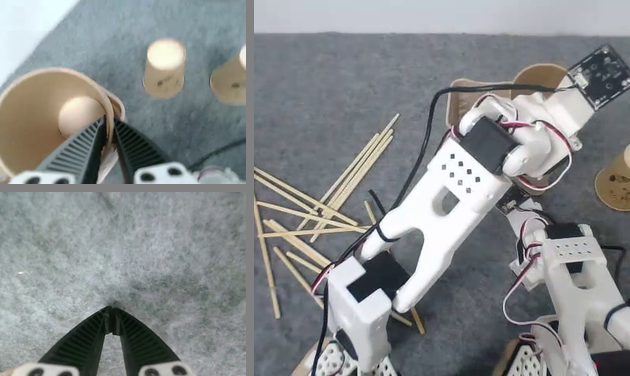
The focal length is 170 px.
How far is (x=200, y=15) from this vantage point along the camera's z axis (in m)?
0.389

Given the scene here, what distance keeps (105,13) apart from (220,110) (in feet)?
1.095

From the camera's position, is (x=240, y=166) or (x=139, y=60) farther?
(x=139, y=60)

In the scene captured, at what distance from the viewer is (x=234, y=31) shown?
0.361 meters

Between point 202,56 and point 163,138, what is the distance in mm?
184

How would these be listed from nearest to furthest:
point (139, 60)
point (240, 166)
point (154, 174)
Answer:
point (154, 174), point (240, 166), point (139, 60)

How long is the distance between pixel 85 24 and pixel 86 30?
1.9 centimetres

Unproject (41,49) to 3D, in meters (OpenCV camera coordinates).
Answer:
(-0.191, -0.100, 0.430)

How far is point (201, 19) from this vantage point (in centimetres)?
38.6

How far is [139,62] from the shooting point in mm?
380

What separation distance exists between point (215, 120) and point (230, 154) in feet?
0.186

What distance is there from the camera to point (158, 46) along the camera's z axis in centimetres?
25.3

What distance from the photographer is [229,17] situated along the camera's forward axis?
373mm

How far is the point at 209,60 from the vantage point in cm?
34.8

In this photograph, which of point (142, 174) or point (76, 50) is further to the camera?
point (76, 50)

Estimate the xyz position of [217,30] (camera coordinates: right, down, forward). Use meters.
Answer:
(0.206, -0.126, 0.370)

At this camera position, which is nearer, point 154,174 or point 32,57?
point 154,174

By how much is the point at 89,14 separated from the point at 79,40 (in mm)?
74

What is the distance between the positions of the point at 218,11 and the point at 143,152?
16.15 inches

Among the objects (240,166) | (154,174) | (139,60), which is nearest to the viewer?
(154,174)

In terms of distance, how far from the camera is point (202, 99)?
316mm

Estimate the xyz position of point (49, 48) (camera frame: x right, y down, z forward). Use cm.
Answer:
(-16.9, -10.1, 42.7)

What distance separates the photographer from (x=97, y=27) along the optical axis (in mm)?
425
